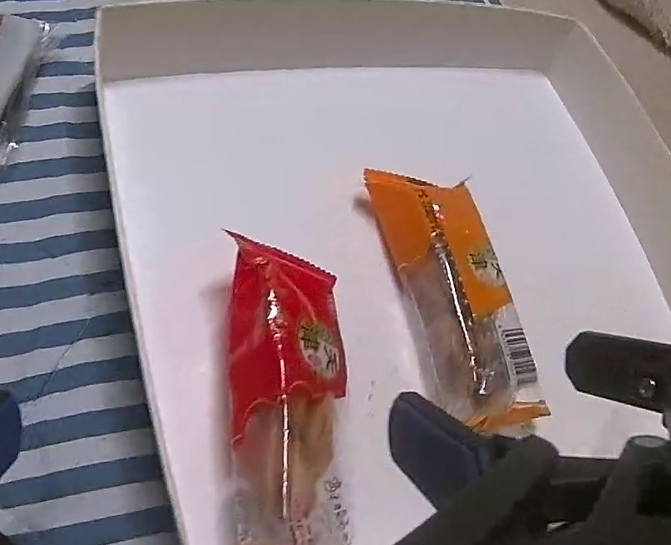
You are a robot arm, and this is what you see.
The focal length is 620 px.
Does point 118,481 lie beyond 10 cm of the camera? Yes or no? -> Yes.
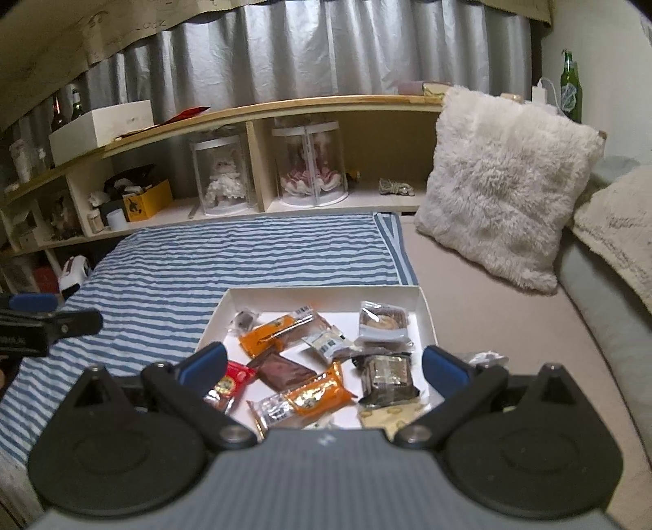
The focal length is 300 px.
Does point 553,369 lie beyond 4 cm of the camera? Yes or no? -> Yes.
